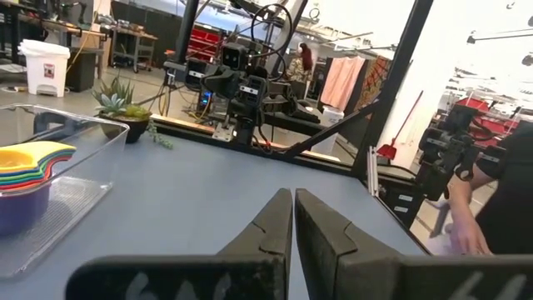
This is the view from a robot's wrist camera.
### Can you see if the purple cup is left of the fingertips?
yes

